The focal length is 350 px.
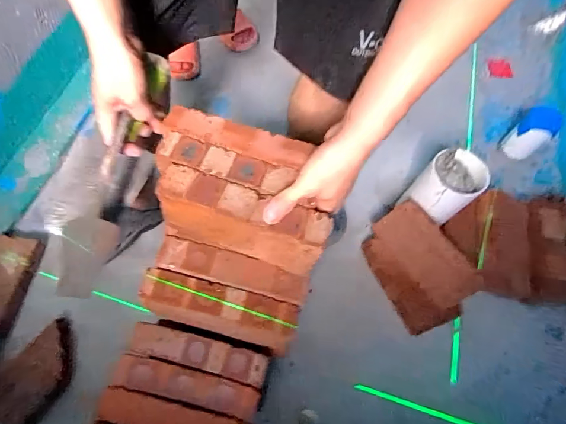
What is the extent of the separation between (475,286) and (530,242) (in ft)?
0.675

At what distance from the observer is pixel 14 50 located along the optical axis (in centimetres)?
71.1

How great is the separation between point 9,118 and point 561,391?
123.2 centimetres

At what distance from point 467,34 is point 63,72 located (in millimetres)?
885

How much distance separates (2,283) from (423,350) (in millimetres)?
851

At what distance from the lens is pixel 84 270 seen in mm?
419

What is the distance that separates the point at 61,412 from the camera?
0.586 metres

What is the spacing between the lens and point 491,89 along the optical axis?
3.390 ft

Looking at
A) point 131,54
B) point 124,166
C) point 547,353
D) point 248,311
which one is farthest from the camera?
point 547,353

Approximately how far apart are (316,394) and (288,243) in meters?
0.444

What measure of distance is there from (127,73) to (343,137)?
0.244 meters

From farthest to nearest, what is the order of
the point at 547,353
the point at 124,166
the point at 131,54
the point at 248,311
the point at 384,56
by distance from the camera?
the point at 547,353 > the point at 124,166 > the point at 248,311 > the point at 131,54 > the point at 384,56

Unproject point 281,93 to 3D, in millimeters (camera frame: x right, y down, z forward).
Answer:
(-14, -353, 1094)

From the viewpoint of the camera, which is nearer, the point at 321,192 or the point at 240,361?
the point at 321,192

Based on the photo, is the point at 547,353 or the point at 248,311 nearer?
the point at 248,311

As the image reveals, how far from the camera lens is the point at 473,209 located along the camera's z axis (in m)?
0.768

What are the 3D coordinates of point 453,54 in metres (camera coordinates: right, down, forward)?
(0.135, -0.127, 0.318)

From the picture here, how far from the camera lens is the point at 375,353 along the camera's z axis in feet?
2.461

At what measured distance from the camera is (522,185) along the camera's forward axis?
2.954 ft

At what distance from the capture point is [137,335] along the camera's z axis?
477 millimetres

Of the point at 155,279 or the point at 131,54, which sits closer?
the point at 131,54

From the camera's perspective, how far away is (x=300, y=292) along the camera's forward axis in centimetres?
46.4

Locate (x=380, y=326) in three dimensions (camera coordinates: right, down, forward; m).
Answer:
(0.200, 0.246, 0.771)
